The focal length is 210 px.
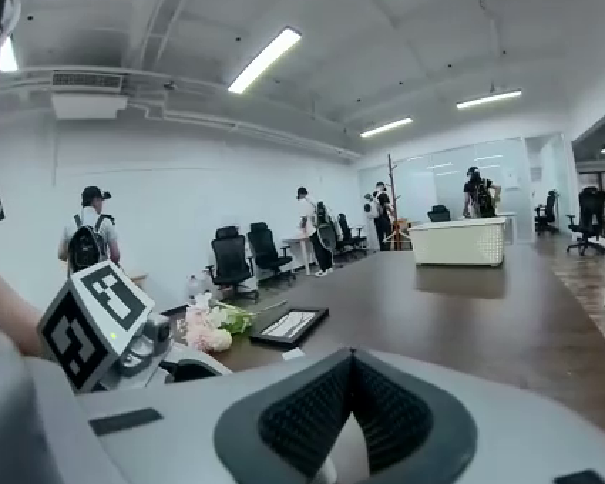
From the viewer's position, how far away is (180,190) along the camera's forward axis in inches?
132.45

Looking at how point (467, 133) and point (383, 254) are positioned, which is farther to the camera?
point (467, 133)

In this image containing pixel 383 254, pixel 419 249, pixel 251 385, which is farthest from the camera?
pixel 383 254

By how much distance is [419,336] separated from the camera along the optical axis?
1.005 ft

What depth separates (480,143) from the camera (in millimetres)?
3362

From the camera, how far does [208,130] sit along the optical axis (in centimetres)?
366.0

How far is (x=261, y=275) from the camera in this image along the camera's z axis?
160.50 inches

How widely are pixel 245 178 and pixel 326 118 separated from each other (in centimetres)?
236.8

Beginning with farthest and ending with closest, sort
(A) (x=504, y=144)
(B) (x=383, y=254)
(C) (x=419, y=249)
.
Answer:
(A) (x=504, y=144) > (B) (x=383, y=254) > (C) (x=419, y=249)

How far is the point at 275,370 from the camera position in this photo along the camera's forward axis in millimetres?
86

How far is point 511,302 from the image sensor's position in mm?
294

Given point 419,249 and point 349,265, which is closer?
point 419,249

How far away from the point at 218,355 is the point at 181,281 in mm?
3363

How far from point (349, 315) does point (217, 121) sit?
3.88 meters

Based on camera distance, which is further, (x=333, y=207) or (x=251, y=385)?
(x=333, y=207)

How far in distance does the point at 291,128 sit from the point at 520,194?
5.03 metres

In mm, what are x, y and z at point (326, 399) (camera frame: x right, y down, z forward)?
(7, 67, 80)

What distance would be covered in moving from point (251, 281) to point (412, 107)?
5.26 m

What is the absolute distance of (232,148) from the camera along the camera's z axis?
155.16 inches

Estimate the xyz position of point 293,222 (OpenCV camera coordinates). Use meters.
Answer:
(-0.187, -0.408, 4.636)

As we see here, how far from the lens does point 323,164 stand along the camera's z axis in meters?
5.32

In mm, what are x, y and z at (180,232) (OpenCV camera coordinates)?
(-1927, -146, 3323)

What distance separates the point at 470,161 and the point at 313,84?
3.69 m
